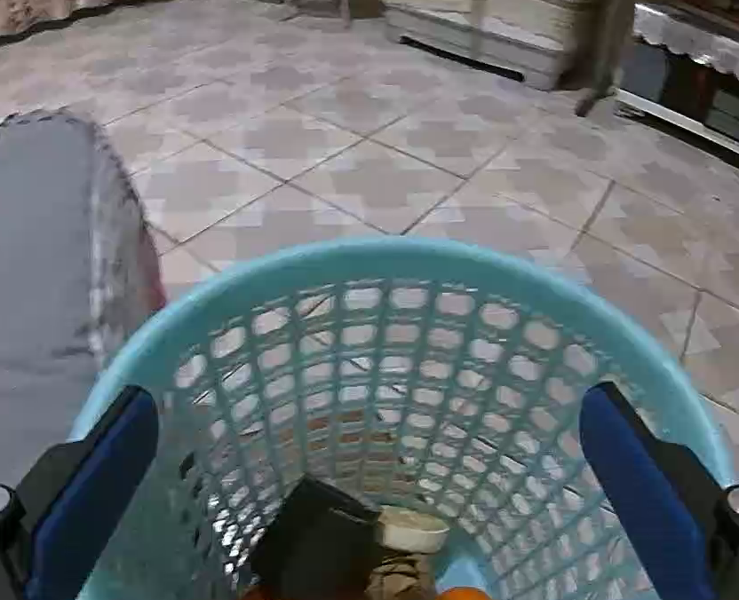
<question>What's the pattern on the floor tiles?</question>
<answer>Beige and grey blocky cross shapes</answer>
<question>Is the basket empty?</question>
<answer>No, there are a few items at the bottom of it.</answer>
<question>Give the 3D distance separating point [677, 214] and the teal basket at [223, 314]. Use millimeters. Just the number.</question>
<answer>1358</answer>
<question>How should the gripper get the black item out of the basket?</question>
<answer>Reach straight down through the open top and grip it gently, keeping the fingers clear of the basket walls.</answer>
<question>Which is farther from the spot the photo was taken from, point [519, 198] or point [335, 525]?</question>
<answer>point [519, 198]</answer>
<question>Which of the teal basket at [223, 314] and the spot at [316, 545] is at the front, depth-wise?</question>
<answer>teal basket</answer>
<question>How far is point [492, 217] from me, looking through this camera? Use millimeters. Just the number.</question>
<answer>1172</answer>
